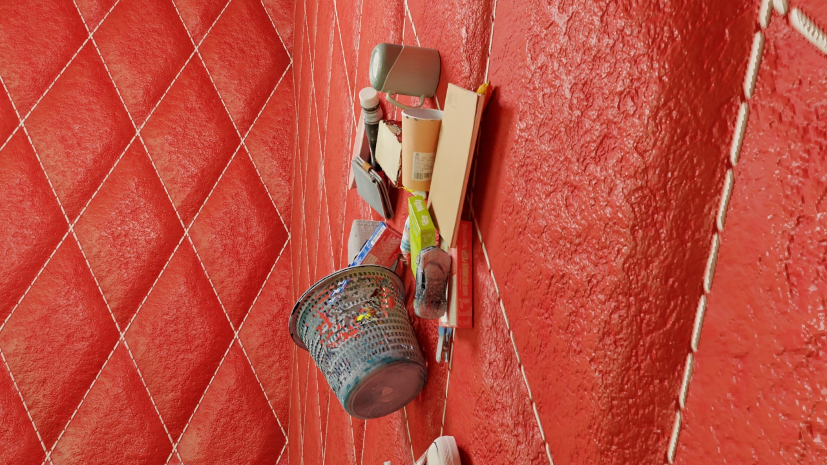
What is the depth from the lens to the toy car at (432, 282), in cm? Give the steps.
Opposite edges: (436, 246), (428, 319)
Actual size parallel to the image plane ~ 10.4 cm
Size in pixels = sqrt((436 - 428)**2 + (319 - 246)**2) = 73 px
Focal length ~ 590 px
Depth = focal length * actual size / size in pixels = 590 * 10.4 / 73 = 84.1 cm
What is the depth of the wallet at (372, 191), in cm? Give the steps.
Opposite edges: (351, 166), (392, 211)
Actual size parallel to the image plane ~ 12.7 cm
Size in pixels = sqrt((392 - 351)**2 + (211 - 166)**2) = 61 px
Depth = focal length * actual size / size in pixels = 590 * 12.7 / 61 = 122.8 cm
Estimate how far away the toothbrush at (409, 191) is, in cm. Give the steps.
Opposite edges: (397, 186), (427, 198)
Actual size parallel to the image plane ~ 6.0 cm
Size in pixels = sqrt((427 - 397)**2 + (198 - 186)**2) = 32 px
Depth = focal length * actual size / size in pixels = 590 * 6.0 / 32 = 110.6 cm
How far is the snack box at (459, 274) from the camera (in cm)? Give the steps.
Opposite edges: (460, 221), (459, 327)
Actual size parallel to the image plane ~ 15.6 cm
Size in pixels = sqrt((460 - 459)**2 + (327 - 221)**2) = 106 px
Depth = focal length * actual size / size in pixels = 590 * 15.6 / 106 = 86.8 cm
